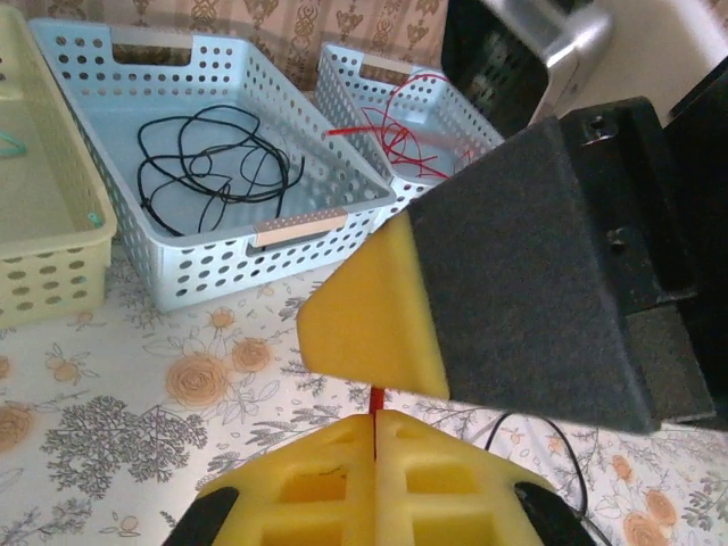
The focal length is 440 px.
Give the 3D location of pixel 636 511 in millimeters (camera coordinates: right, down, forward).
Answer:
(217, 192, 354)

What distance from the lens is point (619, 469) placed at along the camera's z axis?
1.242 ft

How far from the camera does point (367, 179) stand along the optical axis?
404 mm

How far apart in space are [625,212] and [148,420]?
28.3cm

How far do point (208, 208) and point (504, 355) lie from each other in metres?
0.383

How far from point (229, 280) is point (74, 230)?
12.7 cm

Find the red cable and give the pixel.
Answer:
[375, 400]

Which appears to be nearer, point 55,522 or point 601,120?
point 601,120

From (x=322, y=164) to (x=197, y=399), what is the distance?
25.8cm

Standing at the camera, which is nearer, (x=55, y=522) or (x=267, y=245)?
(x=55, y=522)

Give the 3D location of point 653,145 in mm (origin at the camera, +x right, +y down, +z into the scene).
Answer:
(56, -25, 86)

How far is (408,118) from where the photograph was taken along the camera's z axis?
27.31 inches

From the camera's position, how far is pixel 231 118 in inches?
20.49

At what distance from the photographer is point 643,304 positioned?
0.262 feet

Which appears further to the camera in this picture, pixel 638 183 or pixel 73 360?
pixel 73 360

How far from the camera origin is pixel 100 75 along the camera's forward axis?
43.5 centimetres

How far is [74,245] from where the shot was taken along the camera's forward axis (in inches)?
9.55

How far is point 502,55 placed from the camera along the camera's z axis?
0.408 ft
